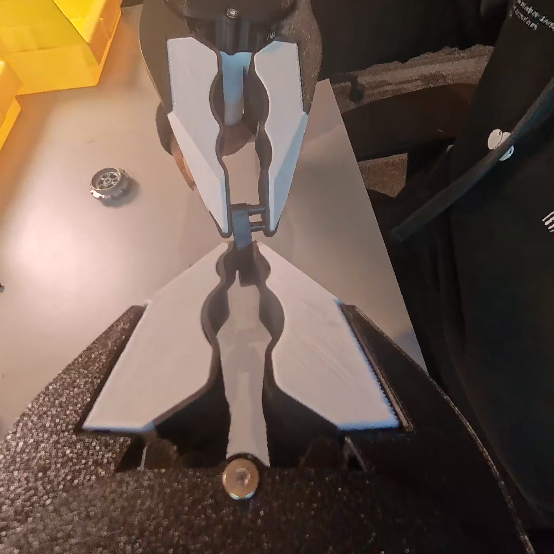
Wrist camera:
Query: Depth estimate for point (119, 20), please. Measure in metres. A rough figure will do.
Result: 0.47
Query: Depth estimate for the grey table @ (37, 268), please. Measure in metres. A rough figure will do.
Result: 0.27
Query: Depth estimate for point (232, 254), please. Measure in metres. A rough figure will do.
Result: 0.12
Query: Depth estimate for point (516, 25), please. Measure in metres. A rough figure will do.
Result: 0.19
